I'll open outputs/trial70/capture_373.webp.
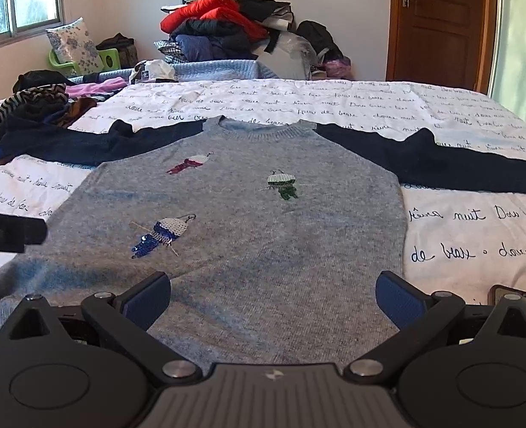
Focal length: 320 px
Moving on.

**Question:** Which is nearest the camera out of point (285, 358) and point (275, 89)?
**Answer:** Point (285, 358).

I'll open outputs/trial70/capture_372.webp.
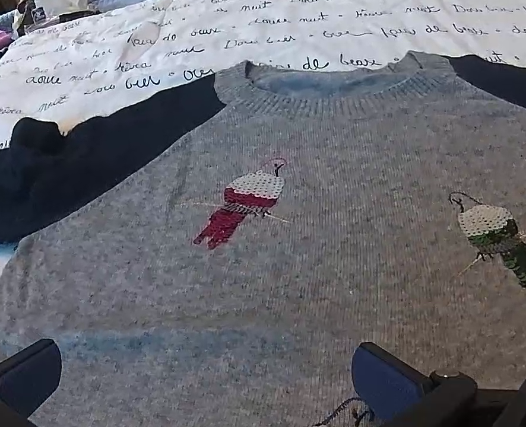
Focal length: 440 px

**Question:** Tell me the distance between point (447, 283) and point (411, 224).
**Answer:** 4.2 cm.

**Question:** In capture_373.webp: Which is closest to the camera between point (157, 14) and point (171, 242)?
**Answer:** Point (171, 242).

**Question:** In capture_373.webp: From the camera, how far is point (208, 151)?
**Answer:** 48.4 cm.

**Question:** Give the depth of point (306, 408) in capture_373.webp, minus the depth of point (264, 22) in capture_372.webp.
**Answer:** -44.3 cm.

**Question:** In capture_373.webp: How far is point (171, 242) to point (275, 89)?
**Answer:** 58.6 cm.

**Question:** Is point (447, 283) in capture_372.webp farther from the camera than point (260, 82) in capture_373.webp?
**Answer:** No.

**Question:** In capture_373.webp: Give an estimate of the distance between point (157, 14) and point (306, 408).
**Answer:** 309.2 cm.

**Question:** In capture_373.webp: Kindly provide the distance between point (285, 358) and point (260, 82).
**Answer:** 78.0 cm.

